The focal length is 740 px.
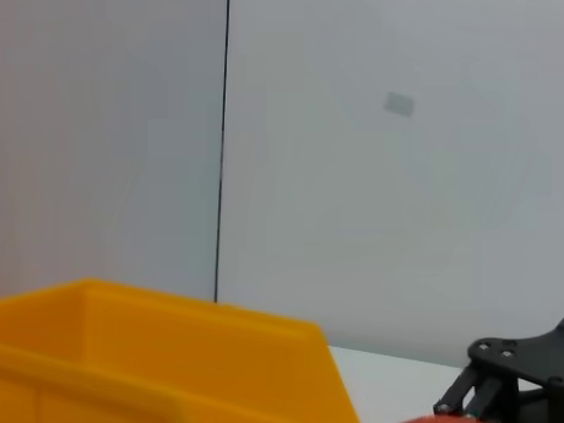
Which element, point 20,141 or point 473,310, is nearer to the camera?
point 20,141

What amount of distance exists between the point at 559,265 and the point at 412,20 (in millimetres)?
295

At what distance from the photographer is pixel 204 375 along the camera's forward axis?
483 millimetres

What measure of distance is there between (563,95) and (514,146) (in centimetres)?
6.8

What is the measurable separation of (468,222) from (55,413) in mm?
523

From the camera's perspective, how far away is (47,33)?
0.552m

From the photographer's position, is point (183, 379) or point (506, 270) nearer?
point (183, 379)

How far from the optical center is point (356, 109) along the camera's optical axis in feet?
2.651

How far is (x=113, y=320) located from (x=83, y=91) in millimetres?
193

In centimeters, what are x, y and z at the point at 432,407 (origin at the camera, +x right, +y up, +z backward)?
(13.2, -17.3, -65.6)

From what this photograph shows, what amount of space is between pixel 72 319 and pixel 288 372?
16.3 cm

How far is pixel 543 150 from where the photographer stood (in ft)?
2.486

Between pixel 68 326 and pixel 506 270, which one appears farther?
pixel 506 270

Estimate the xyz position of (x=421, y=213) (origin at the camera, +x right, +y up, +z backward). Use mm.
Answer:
(150, -3, -801)

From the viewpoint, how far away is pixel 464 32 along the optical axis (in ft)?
2.517

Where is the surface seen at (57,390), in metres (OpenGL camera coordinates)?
(-0.110, -0.088, -0.371)

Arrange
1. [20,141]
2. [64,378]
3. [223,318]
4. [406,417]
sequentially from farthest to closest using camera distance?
[406,417] → [20,141] → [223,318] → [64,378]

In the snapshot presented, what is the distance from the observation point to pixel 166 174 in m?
0.739

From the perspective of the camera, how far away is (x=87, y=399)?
0.362 meters

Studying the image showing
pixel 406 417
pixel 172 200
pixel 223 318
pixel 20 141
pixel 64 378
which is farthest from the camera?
pixel 172 200

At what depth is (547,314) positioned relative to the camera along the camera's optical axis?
2.533 feet

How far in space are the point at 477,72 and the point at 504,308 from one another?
248 mm

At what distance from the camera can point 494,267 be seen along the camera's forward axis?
2.569ft
